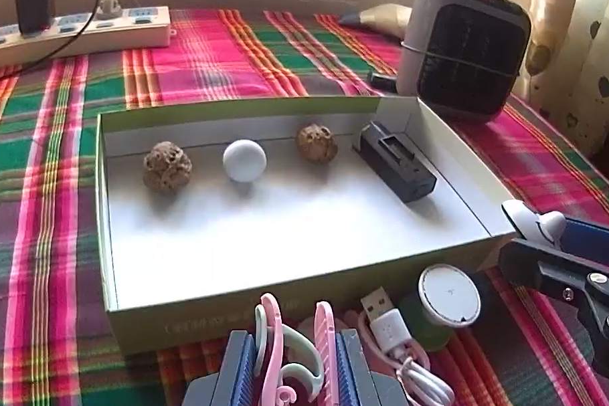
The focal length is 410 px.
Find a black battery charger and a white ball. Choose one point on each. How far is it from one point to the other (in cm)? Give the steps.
Black battery charger: pixel (396, 161), depth ≈ 26.7 cm
White ball: pixel (243, 159), depth ≈ 24.0 cm
Difference in the image plane ≈ 9.9 cm
Depth difference = 26.7 - 24.0 = 2.7 cm
Distance = √(difference in the image plane² + depth difference²) = √(9.9² + 2.7²) = 10.3 cm
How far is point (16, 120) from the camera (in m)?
0.27
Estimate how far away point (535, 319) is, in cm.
22.0
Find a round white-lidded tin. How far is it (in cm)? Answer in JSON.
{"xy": [450, 295], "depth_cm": 18.0}
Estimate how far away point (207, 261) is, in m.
0.21
